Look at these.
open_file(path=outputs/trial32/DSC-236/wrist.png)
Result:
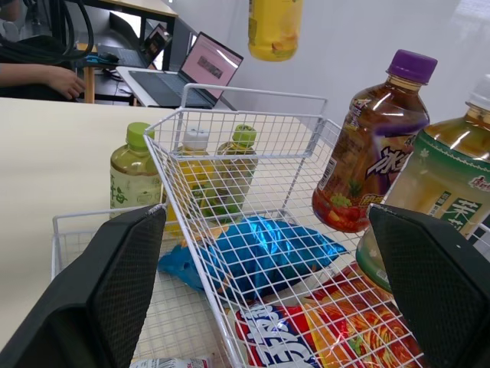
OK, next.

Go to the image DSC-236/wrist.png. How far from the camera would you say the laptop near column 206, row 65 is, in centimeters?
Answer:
120.1 centimeters
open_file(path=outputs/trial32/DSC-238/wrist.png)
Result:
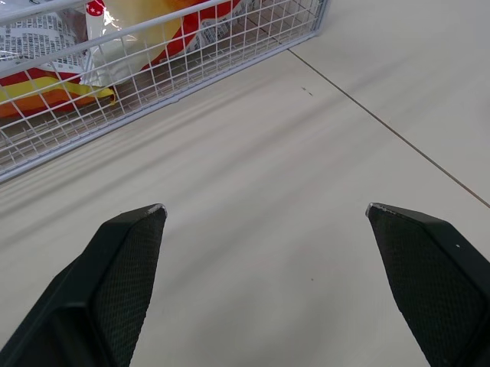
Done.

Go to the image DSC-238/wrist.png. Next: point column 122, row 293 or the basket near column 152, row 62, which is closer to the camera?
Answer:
point column 122, row 293
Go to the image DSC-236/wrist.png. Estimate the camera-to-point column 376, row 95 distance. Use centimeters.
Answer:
21.6 centimeters
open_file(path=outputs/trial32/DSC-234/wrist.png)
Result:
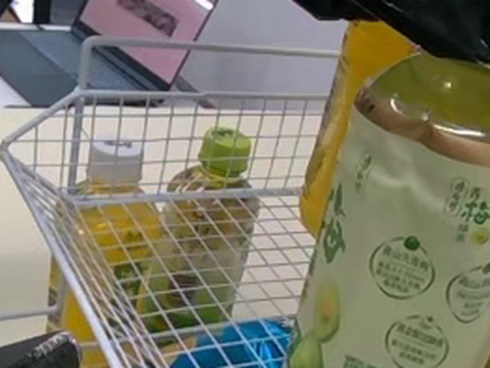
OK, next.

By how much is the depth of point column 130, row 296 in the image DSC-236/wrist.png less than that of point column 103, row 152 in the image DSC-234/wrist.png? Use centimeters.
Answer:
30.0 centimeters
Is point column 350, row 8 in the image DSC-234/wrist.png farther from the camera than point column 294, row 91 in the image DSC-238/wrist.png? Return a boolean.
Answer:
false
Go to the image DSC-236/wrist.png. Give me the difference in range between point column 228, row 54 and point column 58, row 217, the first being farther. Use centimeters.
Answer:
85.7 centimeters
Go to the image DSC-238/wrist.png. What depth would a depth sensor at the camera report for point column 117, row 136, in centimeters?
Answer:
21.9 centimeters
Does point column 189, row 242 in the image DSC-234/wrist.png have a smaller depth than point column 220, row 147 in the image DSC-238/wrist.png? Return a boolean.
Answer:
false
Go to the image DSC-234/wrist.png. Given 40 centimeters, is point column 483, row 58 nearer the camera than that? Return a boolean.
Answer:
true
